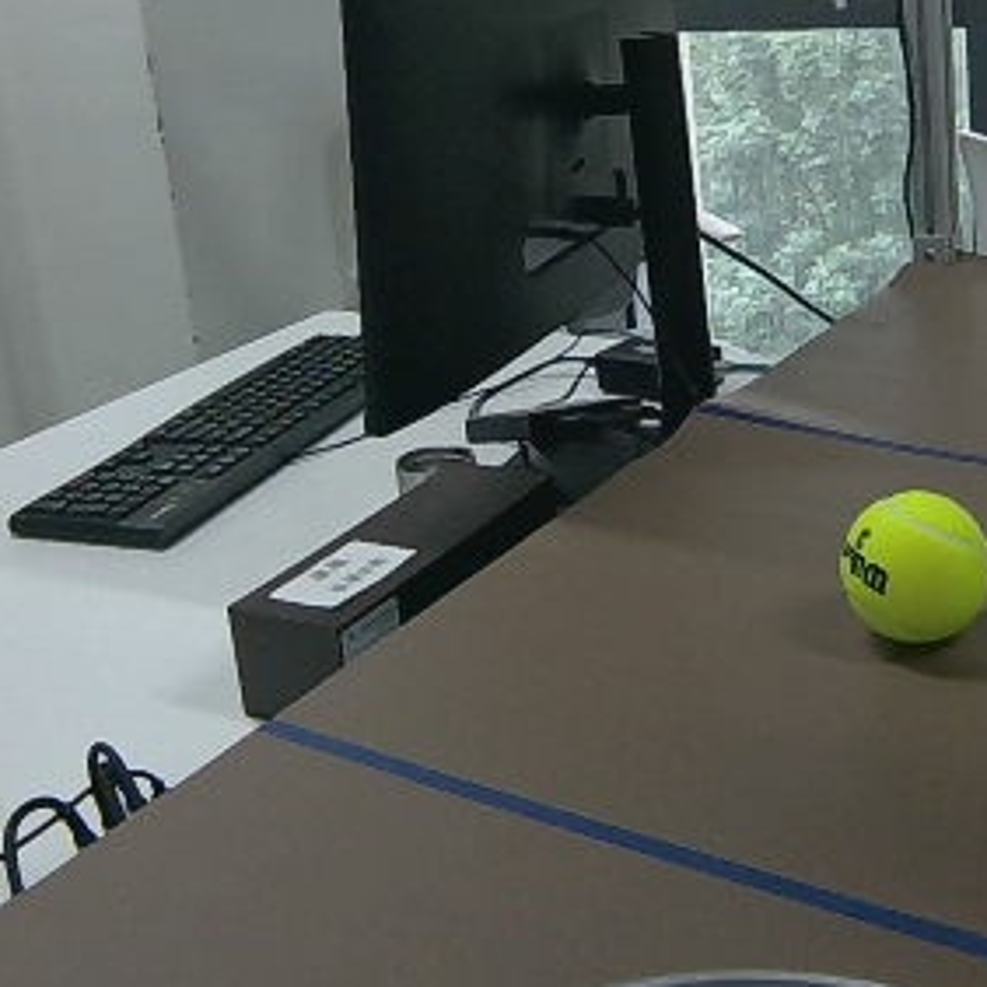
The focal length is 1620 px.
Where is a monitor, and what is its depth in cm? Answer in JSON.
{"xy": [509, 5], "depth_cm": 106.9}
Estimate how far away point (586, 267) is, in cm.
120.5
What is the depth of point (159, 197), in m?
2.308
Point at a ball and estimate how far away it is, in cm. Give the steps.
Position in the image: (918, 554)
Opposite edges: (917, 491), (917, 642)
Apparent size = 642 - 491 = 151 px
Actual size ~ 6.7 cm
Depth = focal length * actual size / apparent size = 1620 * 6.7 / 151 = 71.9 cm
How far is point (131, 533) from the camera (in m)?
1.181
